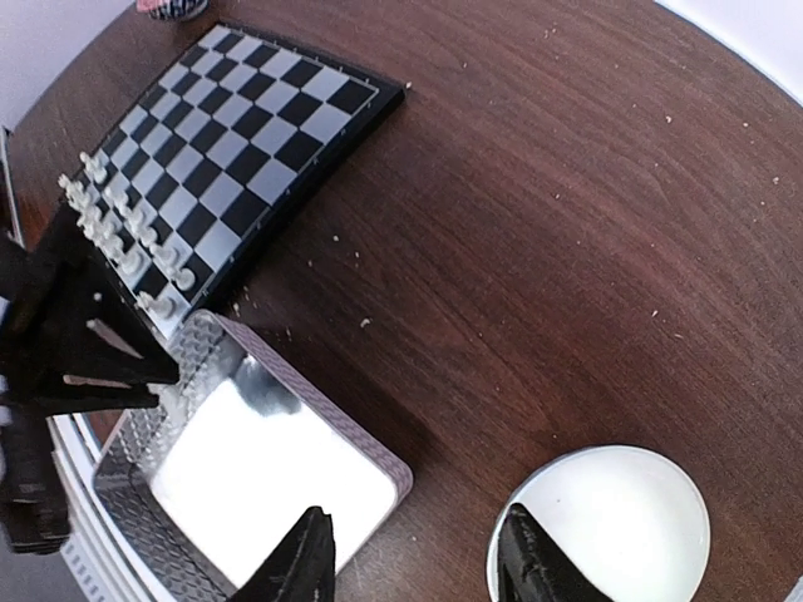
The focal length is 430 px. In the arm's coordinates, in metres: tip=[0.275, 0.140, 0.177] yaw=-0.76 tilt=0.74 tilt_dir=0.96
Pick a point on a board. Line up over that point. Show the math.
Board: at (252, 118)
Going straight down, the gripper lands at: (451, 469)
Gap right in the picture ≈ -0.153 m
Gap up in the picture ≈ 0.275 m
Picture right, in the arm's axes = (cos(yaw), sin(yaw)) = (cos(-0.76), sin(-0.76)) = (0.725, -0.689)
Picture up, in the arm's axes = (-sin(yaw), cos(yaw)) = (0.689, 0.725)
Move = gap right × picture right + gap up × picture up = -0.153 × (0.725, -0.689) + 0.275 × (0.689, 0.725) = (0.079, 0.305) m
Target = tip + move = (0.275, 0.140) + (0.079, 0.305) = (0.354, 0.445) m
Length of the move = √(0.079² + 0.305²) = 0.315 m
Lined up before the move (within 0.02 m)? 0.315 ≥ 0.02, so no
